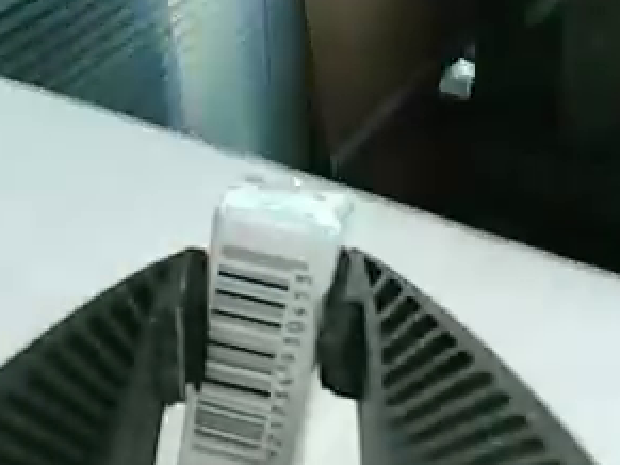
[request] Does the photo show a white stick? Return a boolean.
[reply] true
